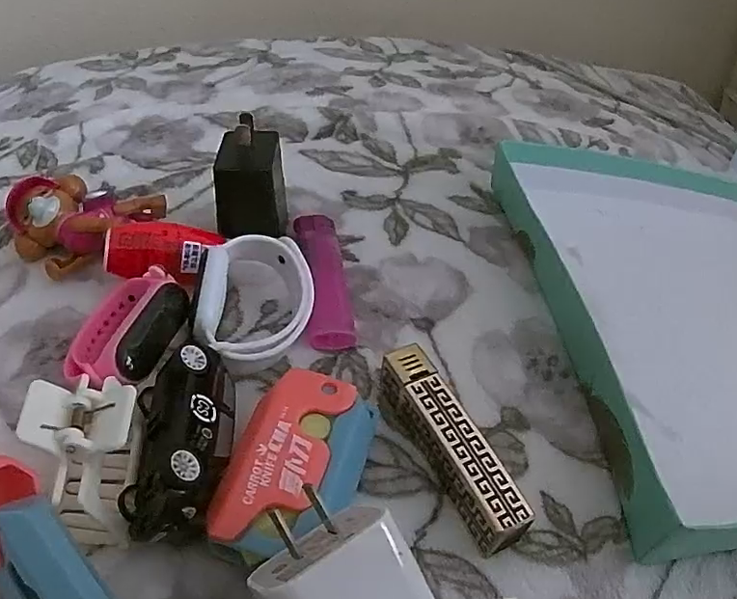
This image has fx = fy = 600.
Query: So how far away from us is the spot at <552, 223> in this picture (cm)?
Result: 32.2 cm
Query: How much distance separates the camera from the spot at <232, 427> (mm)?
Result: 191 mm
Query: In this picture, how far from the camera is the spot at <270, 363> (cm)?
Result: 23.4 cm
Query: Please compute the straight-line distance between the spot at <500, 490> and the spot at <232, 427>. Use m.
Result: 0.091 m
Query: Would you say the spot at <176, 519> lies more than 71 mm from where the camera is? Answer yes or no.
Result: Yes
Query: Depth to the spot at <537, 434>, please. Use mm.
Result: 223 mm
